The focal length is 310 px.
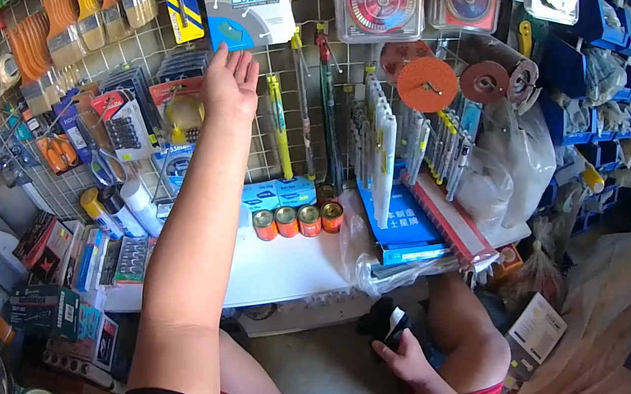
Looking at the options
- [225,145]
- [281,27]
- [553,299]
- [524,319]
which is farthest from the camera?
[553,299]

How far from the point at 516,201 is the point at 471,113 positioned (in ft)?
0.865

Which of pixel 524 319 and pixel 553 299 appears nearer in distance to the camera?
pixel 524 319

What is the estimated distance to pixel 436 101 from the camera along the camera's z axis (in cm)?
49.1

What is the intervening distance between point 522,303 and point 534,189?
29.5 centimetres

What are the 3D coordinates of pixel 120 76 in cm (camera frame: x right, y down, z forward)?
(-38.2, -23.0, 47.4)

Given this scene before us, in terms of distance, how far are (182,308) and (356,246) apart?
495 millimetres

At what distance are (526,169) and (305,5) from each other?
599 millimetres

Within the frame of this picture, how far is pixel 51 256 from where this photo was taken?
0.595 metres

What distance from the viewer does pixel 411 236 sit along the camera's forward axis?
694 mm

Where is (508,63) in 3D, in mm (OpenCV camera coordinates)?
(367, -249, 454)

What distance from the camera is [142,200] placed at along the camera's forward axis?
67.4 cm

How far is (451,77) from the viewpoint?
0.452 m

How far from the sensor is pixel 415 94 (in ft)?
1.619

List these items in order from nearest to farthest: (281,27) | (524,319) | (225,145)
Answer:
(225,145) → (281,27) → (524,319)

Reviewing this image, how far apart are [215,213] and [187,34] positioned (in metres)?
0.341

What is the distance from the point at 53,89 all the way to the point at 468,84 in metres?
0.790

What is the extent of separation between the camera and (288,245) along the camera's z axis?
776 millimetres

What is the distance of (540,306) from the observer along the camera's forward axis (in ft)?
1.927

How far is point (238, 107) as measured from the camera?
14.14 inches

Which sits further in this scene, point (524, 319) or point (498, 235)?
point (498, 235)

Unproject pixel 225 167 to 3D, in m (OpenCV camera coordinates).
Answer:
(-0.101, -0.033, 0.333)

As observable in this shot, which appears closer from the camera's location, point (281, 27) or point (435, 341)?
point (281, 27)
